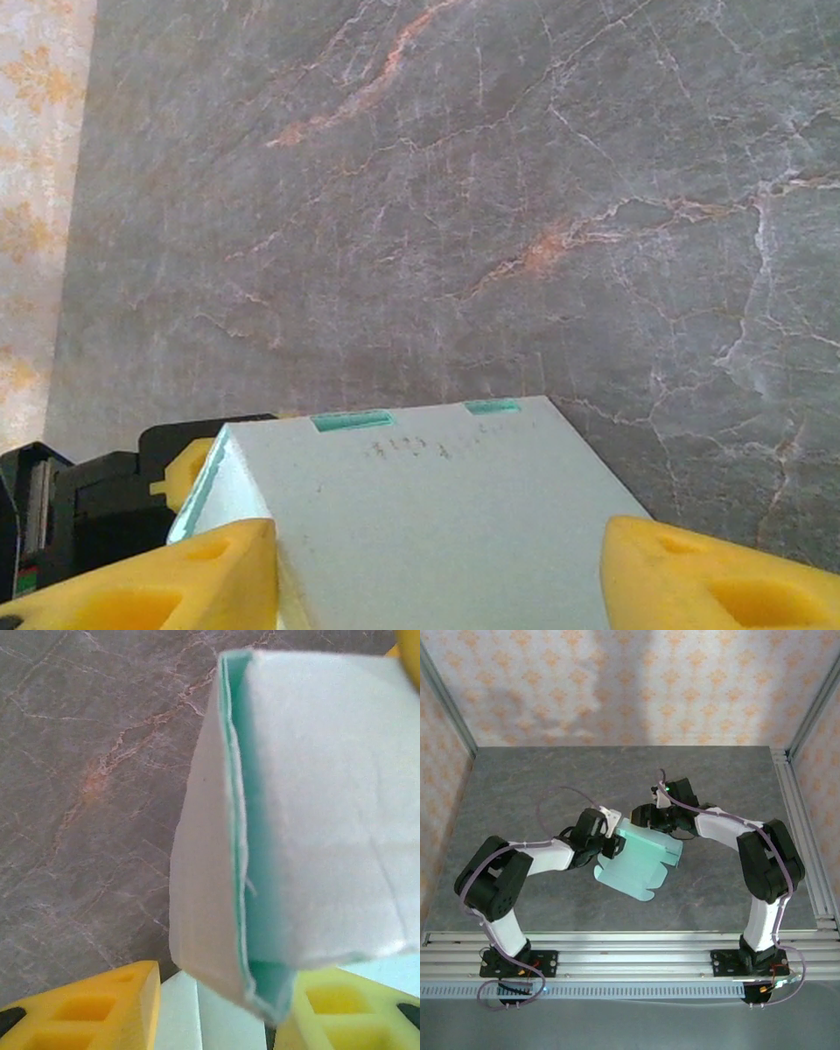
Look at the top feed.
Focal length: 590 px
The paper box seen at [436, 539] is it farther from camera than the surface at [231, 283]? no
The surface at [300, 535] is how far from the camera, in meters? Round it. 0.10
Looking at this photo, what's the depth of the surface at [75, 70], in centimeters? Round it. 58
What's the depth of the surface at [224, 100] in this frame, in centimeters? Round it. 35
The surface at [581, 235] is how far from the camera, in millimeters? 172
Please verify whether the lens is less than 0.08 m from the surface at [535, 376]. no
